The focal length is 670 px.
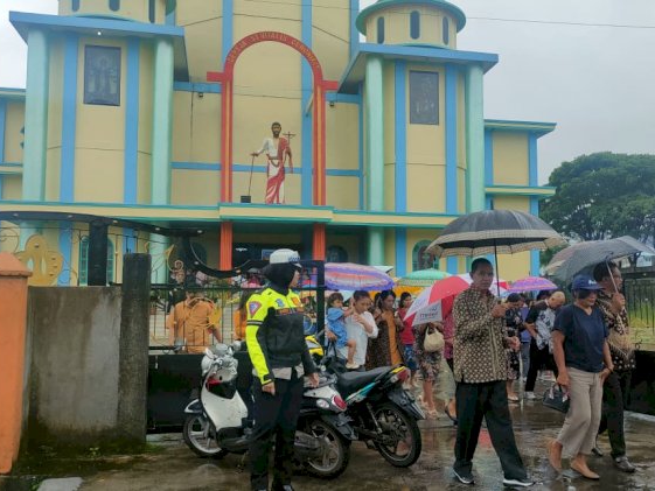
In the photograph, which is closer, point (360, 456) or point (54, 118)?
point (360, 456)

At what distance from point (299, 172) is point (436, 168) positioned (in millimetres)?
5376

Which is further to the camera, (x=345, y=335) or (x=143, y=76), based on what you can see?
(x=143, y=76)

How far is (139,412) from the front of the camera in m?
6.73

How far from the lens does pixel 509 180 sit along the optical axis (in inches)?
1147

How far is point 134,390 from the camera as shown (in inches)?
265

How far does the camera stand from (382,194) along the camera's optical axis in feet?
79.0

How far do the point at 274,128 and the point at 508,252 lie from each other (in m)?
16.4

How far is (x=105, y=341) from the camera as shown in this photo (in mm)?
6714

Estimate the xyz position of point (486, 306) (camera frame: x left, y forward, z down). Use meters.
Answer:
(-1.28, 5.30, 0.49)

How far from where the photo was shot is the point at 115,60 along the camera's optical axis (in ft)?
74.4

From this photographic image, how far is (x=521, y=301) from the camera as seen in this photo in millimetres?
10839

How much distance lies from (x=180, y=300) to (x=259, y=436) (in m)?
2.66

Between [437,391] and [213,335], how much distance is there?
15.6ft

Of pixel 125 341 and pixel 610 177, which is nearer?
pixel 125 341

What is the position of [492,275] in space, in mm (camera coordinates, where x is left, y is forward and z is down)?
(-1335, 5329, 246)

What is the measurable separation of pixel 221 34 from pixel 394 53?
7.63 meters

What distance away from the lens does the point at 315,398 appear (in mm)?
5608

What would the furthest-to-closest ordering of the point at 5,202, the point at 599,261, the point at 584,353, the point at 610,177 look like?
the point at 610,177
the point at 5,202
the point at 599,261
the point at 584,353

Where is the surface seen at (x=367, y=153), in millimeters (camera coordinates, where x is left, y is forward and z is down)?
(-1466, 24394, -3389)

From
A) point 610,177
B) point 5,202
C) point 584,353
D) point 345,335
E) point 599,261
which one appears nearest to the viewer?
point 584,353

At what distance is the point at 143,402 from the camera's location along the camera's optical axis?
6.75 meters

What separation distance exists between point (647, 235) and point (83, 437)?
3988cm
